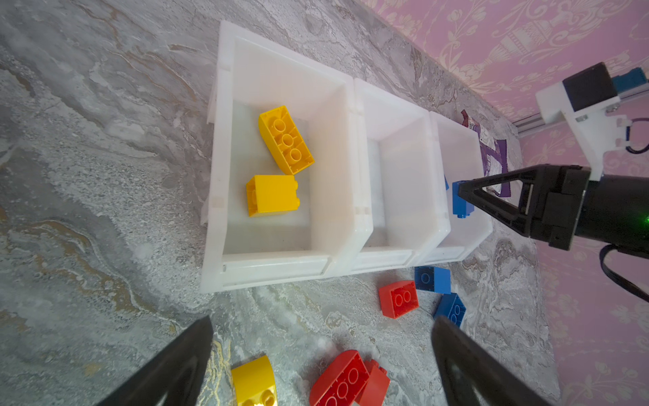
Input: If the yellow brick at (253,378) were moved to exactly where the red lego at (397,295) is, would it look smaller in the photo?
Output: yes
Input: Swiping the red lego at (397,295) away from the gripper: left or right, from the camera's view?
Output: right
Input: Would 'it's to the right of the red lego at (397,295)' be a correct hint for locating the yellow brick at (253,378) in this photo?
Output: no
